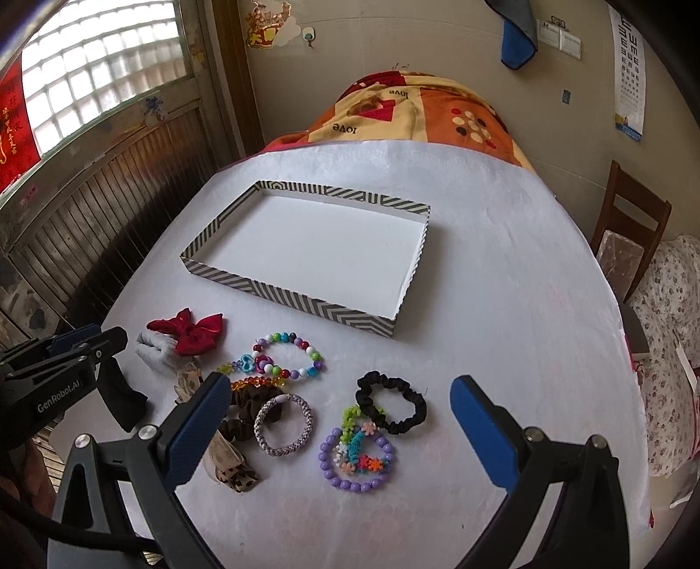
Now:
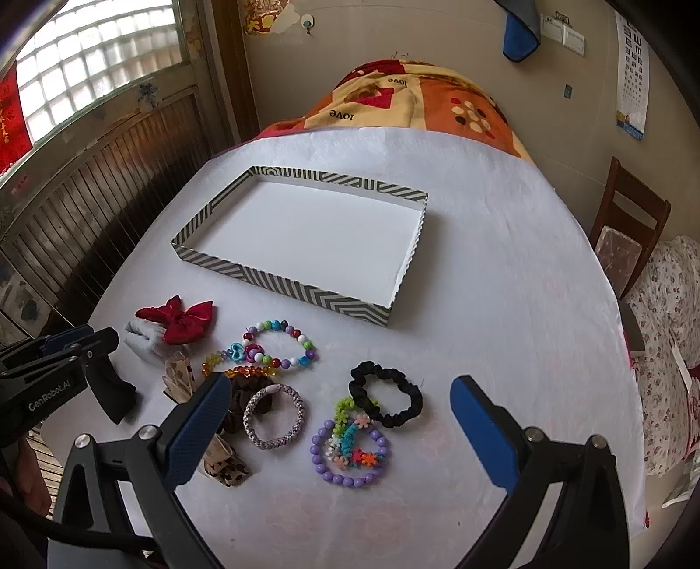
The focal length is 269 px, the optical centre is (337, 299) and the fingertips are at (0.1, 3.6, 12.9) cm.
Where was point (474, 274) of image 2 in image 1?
[476, 285]
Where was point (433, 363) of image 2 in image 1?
[437, 373]
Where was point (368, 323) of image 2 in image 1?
[374, 334]
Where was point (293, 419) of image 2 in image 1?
[302, 428]
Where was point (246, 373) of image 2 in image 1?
[257, 383]
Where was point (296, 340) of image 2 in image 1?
[304, 351]
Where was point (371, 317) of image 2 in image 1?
[376, 328]
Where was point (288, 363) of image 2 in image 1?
[297, 374]
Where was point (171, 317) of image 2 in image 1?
[182, 329]
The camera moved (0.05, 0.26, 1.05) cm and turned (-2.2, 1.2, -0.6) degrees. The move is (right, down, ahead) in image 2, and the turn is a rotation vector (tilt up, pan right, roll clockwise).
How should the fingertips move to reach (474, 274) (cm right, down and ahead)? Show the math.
Match in image 1: (476, 285)
Lens distortion: too large to triangulate
Depth by eye ≈ 31.9 cm
Right of the camera ≈ 17.9 cm
Down from the camera ≈ -3.2 cm
Offset = (right, down, depth) - fingertips = (17.9, -3.2, 31.9) - (0.1, 3.6, 12.9) = (17.8, -6.8, 19.0) cm
Between the fingers? no
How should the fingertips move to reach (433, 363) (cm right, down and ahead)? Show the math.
Match in image 1: (437, 373)
Lens distortion: small
Corrected for the turn = (437, 373) rotated by (2.2, -1.2, 0.6) degrees = (429, 362)
Shift in x = 429 - 433 = -4 px, too small to triangulate
Depth by eye ≈ 25.4 cm
Right of the camera ≈ 9.7 cm
Down from the camera ≈ 6.5 cm
Offset = (right, down, depth) - fingertips = (9.7, 6.5, 25.4) - (0.1, 3.6, 12.9) = (9.6, 2.9, 12.5) cm
Between the fingers? no
